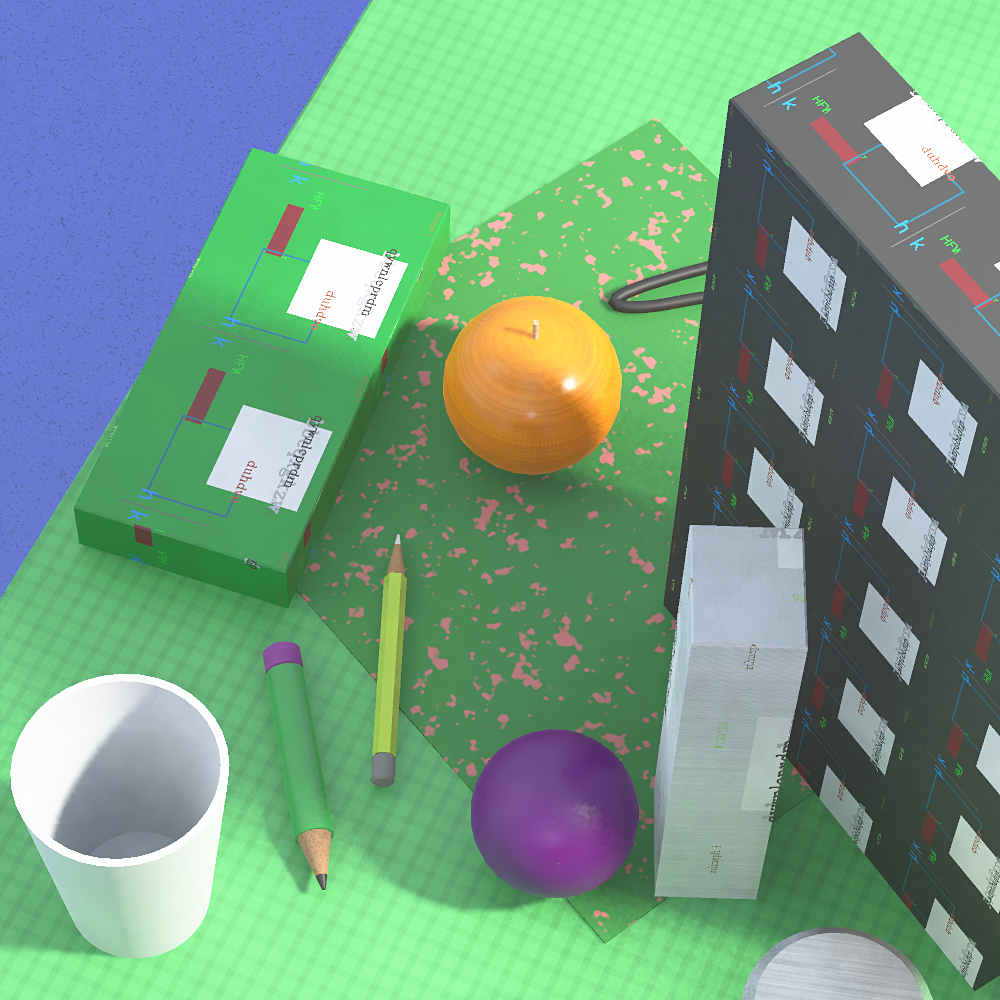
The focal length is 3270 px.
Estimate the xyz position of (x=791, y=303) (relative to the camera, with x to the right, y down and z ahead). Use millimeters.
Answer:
(97, -65, 1090)

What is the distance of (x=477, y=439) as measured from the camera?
1.324 m

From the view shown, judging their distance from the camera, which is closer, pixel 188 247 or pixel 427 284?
pixel 427 284

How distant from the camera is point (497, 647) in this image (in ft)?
4.309

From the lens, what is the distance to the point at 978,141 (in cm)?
146.2

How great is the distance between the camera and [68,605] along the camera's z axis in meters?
1.320

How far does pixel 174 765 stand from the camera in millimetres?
1220

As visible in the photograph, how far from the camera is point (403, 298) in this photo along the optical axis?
1.370 m

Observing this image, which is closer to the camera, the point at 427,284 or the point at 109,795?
the point at 109,795

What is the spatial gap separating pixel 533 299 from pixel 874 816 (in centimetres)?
25.6

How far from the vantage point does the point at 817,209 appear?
1.041 m

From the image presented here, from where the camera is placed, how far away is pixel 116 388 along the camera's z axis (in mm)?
2527

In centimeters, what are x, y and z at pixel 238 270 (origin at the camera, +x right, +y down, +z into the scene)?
(-11.0, -9.7, 137.6)

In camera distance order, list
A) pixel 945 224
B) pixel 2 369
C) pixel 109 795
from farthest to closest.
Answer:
pixel 2 369, pixel 109 795, pixel 945 224

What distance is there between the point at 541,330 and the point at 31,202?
4.513 ft

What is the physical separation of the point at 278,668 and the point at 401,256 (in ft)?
0.650

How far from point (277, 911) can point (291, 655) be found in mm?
105
